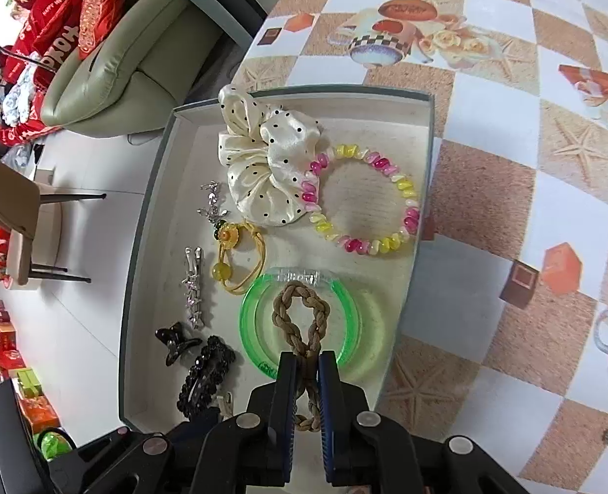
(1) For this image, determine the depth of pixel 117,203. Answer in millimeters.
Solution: The camera is 1251 millimeters from pixel 117,203.
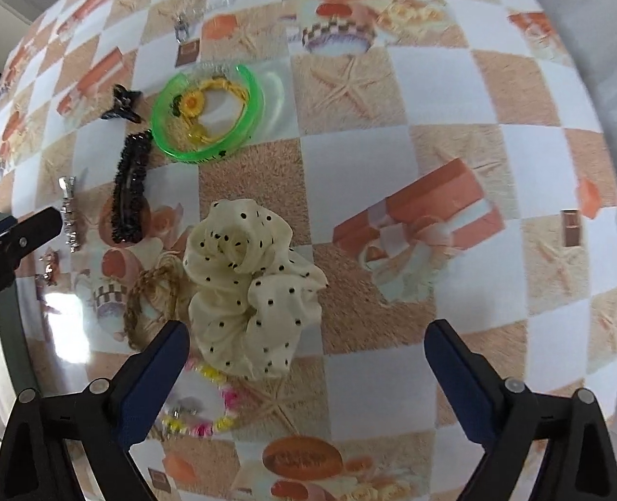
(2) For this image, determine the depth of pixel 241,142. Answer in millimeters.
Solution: The camera is 167 millimeters from pixel 241,142.
